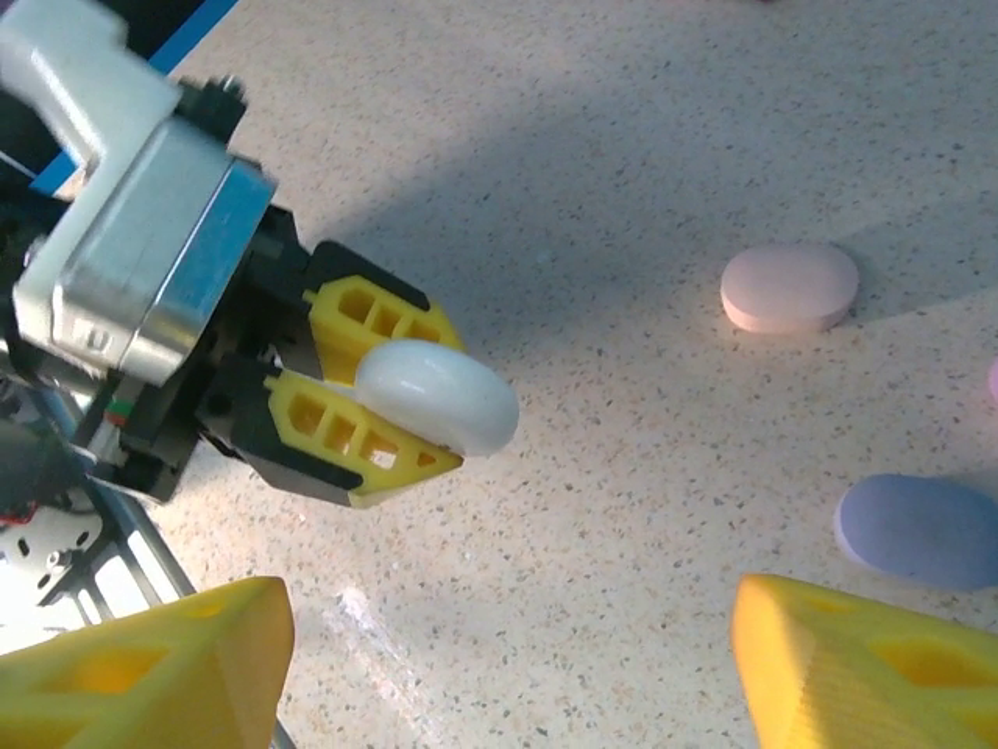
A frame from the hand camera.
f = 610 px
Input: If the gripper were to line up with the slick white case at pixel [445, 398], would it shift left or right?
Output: Left
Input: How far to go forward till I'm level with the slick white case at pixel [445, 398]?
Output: About 0.077m
